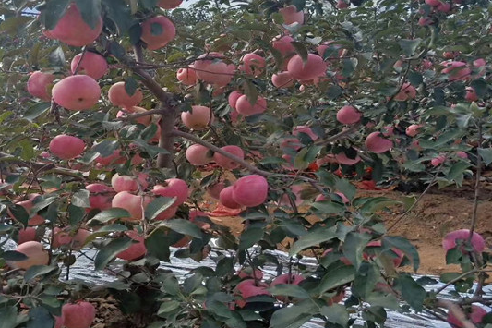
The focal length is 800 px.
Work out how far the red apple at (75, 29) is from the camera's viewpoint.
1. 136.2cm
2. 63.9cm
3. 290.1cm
1.
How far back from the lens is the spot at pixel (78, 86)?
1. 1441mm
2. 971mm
1.
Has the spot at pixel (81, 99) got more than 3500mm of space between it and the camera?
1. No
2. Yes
1.
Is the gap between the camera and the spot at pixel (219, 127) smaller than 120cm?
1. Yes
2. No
2.
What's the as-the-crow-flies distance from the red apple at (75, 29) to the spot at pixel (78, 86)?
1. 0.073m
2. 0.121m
2.
